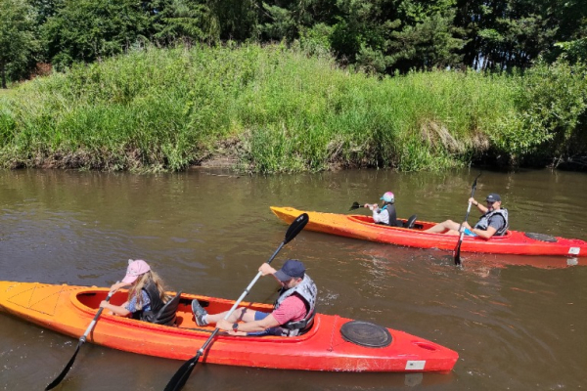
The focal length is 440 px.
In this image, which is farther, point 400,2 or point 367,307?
point 400,2

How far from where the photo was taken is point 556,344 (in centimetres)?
475

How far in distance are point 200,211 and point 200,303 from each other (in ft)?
14.4

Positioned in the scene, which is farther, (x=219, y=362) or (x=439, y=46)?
(x=439, y=46)

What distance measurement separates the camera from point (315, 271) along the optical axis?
21.6 ft

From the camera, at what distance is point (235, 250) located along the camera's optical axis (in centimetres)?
716

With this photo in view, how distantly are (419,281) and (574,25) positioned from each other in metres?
22.7

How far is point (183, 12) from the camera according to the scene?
25.7 meters

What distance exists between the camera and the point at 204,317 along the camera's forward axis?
4809 mm

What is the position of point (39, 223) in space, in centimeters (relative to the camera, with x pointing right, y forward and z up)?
(-476, 830, -52)

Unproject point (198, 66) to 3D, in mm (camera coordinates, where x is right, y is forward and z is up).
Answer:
(-3590, 16672, 4842)

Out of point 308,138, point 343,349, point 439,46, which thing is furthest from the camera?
point 439,46

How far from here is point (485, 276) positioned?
650cm

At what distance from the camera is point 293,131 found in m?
13.0

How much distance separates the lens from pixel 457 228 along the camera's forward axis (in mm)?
7590

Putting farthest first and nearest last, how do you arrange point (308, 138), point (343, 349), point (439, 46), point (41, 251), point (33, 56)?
point (33, 56) → point (439, 46) → point (308, 138) → point (41, 251) → point (343, 349)

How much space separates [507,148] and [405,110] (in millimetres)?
3235

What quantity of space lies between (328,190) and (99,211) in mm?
5401

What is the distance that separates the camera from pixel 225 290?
232 inches

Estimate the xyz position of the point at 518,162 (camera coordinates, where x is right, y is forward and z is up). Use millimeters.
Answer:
(7247, 14297, 1058)

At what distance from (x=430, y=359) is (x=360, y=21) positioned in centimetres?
2068

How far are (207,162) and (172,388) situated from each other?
33.9 ft
